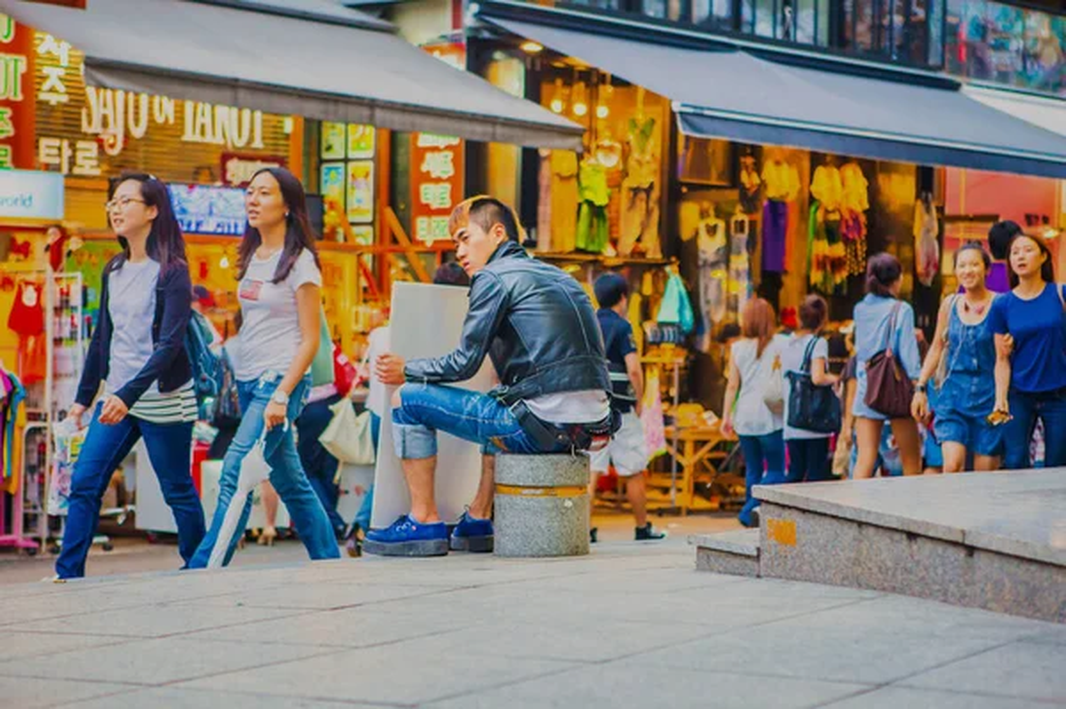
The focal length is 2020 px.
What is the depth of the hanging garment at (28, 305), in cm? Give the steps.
Opposite edges: (26, 280), (25, 337)
Physical size ≈ 35.7 cm
Size in the image = √((26 - 25)² + (337 - 280)²) = 57 px
Distance = focal length × physical size / size in the image = 2020 × 35.7 / 57 = 1265.2 cm
